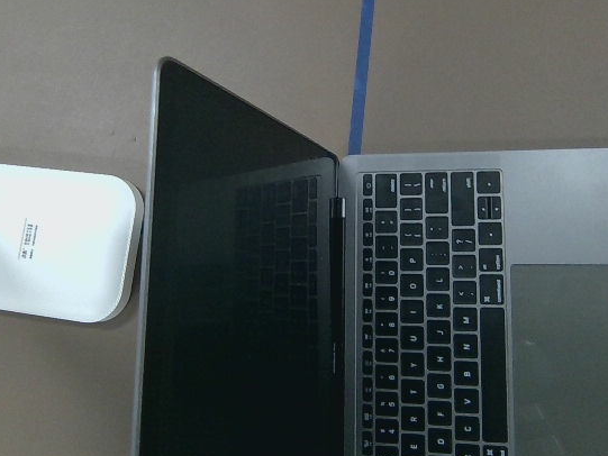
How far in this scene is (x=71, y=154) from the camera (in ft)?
1.49

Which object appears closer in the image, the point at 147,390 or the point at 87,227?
the point at 147,390

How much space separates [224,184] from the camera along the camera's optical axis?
256 mm

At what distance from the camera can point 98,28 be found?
0.46 m

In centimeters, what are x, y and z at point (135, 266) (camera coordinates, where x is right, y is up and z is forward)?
(-13.9, -3.2, 43.3)

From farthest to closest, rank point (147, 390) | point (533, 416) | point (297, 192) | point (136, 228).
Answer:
point (136, 228) > point (533, 416) > point (297, 192) > point (147, 390)

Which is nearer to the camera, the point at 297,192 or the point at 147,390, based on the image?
the point at 147,390

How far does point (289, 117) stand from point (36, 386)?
0.30 metres

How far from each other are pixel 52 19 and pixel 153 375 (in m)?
0.40

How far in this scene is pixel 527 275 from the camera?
372 millimetres

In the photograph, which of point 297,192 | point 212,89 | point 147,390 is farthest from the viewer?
point 297,192

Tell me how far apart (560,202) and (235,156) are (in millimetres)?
246

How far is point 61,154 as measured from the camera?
1.492ft

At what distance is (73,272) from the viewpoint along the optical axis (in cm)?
42.5

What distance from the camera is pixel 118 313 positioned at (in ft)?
1.41

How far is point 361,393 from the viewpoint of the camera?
14.95 inches

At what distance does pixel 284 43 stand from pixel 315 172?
0.452ft

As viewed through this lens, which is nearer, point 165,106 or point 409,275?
point 165,106

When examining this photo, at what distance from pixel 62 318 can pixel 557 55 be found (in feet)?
1.45

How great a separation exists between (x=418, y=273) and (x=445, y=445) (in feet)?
0.40

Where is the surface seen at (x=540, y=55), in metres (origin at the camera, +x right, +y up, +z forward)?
(0.181, 0.133, 0.396)

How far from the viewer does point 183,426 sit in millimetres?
221

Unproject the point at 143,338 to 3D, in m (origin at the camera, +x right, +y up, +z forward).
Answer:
(-0.062, -0.043, 0.204)
